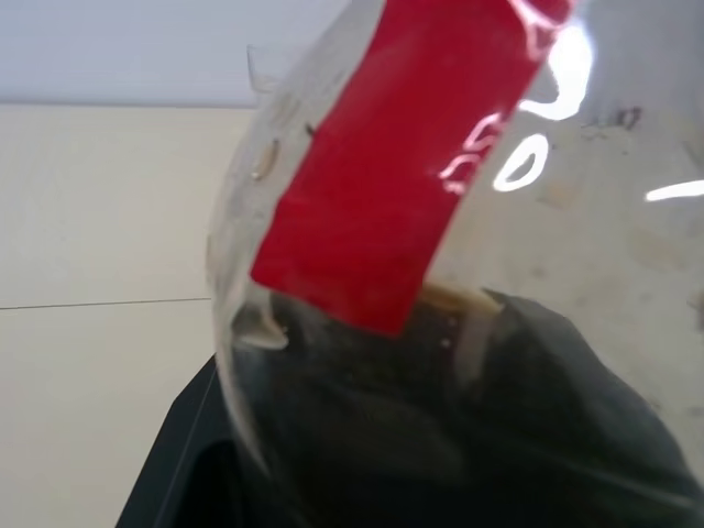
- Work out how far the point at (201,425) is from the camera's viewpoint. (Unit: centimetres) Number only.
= 6.7
